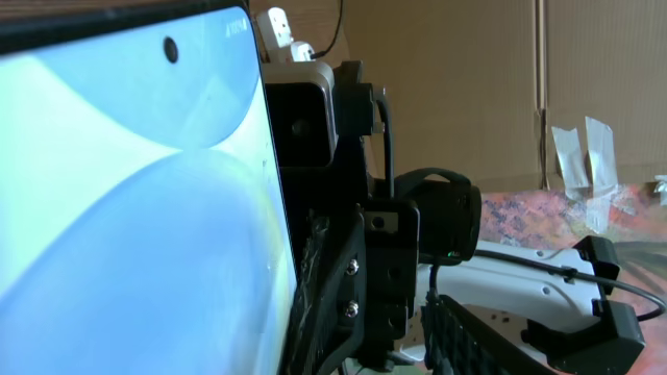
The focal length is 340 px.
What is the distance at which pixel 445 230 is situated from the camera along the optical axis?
23.2 cm

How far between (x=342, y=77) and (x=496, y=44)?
2.549 ft

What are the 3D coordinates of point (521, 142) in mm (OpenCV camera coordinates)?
(477, -117, 858)

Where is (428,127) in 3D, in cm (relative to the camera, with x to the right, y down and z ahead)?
(25.5, -16.4, 91.4)

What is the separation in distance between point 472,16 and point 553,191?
49.8cm

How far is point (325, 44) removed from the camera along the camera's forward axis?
0.74 meters

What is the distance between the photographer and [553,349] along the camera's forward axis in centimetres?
31.9

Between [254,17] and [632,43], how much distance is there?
0.76 m

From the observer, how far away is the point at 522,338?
13.81 inches

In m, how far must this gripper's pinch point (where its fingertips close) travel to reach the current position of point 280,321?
0.02

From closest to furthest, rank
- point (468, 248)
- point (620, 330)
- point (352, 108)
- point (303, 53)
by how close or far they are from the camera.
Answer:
1. point (352, 108)
2. point (468, 248)
3. point (620, 330)
4. point (303, 53)

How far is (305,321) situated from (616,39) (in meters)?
0.91

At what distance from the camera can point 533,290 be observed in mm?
284

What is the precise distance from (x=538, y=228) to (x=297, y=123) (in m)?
1.02

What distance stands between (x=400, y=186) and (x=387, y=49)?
70.8 centimetres

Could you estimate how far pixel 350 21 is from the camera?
0.85 m

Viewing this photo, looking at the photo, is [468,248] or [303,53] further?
[303,53]

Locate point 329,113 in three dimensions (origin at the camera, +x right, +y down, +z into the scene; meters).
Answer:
(-0.002, -0.031, 0.138)

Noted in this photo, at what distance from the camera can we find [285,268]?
10.8 cm

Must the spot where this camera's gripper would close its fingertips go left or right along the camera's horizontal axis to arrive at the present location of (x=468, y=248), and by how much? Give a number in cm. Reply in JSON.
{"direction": "right", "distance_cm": 9.2}

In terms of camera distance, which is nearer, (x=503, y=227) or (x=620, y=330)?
(x=620, y=330)

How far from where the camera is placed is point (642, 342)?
0.26m

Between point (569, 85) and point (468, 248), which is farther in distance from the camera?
point (569, 85)

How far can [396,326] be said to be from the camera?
167 millimetres

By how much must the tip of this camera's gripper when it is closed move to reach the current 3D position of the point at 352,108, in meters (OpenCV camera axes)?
(0.009, -0.067, 0.048)

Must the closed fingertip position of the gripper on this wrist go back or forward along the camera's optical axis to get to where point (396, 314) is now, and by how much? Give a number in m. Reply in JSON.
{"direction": "forward", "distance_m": 0.071}

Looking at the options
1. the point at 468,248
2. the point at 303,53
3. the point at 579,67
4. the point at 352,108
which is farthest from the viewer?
the point at 579,67
